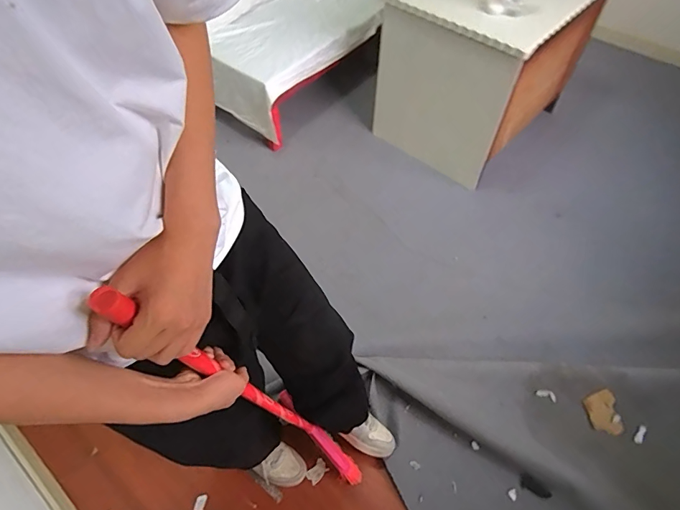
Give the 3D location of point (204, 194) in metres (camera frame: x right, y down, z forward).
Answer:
(-0.133, -0.059, 0.421)

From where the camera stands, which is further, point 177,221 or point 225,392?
point 225,392

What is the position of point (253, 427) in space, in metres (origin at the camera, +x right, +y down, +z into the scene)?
(-0.199, 0.399, 0.982)

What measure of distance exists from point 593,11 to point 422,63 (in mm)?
593

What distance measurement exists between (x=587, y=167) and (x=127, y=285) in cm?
210.4

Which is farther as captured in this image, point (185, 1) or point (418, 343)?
point (418, 343)

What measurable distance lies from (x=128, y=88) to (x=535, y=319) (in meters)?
1.380

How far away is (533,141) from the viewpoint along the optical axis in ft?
6.662

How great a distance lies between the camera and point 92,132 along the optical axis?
0.289 metres

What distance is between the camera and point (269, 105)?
1.700 metres

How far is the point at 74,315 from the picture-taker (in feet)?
1.192

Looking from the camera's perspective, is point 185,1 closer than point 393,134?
Yes

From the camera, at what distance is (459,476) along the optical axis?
1.183 m

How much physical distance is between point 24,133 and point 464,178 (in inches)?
66.09

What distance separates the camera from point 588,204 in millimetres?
1948

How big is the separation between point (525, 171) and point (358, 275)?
39.99 inches

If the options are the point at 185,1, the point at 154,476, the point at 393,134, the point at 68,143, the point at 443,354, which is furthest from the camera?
the point at 393,134

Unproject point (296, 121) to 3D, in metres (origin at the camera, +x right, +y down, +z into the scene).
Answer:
(-0.197, -0.600, 1.954)

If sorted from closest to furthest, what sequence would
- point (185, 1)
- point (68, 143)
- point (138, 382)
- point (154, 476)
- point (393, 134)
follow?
point (68, 143) < point (185, 1) < point (138, 382) < point (154, 476) < point (393, 134)

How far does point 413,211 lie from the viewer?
1.770 meters

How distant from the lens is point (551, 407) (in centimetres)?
125.9

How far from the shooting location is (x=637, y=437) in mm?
1232

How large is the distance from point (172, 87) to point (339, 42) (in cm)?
165.6
